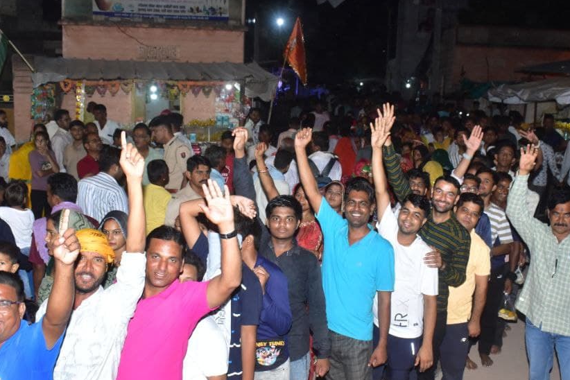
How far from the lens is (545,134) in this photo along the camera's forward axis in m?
11.5

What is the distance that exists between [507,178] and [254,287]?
3871 millimetres

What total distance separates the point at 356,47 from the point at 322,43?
10.1ft

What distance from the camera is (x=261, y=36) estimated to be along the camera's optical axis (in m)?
47.8

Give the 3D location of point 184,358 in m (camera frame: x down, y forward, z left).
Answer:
(0.86, 3.28, 0.52)

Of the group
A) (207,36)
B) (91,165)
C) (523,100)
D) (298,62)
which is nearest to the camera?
(91,165)

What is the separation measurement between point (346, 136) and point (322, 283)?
632cm

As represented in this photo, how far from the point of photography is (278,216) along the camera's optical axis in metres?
4.03

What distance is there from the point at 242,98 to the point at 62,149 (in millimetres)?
8878

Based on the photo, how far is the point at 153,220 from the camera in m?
6.23

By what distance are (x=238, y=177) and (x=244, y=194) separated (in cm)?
14

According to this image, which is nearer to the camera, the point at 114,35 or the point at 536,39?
the point at 114,35

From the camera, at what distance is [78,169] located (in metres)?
7.98

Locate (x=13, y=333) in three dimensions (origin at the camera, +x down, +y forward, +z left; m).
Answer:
(0.63, 2.81, 1.19)

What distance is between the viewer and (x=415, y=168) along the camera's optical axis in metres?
7.14

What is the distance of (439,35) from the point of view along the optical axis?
23.5 meters

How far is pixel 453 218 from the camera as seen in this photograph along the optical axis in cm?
498

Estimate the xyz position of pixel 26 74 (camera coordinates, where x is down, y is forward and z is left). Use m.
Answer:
(-3.11, 17.43, 6.96)

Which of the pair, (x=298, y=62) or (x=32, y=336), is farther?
(x=298, y=62)

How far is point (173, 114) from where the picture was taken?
30.9ft

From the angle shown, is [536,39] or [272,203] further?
[536,39]

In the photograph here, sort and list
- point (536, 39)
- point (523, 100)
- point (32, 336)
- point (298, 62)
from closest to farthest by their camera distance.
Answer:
point (32, 336), point (298, 62), point (523, 100), point (536, 39)

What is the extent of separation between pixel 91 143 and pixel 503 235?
5069 millimetres
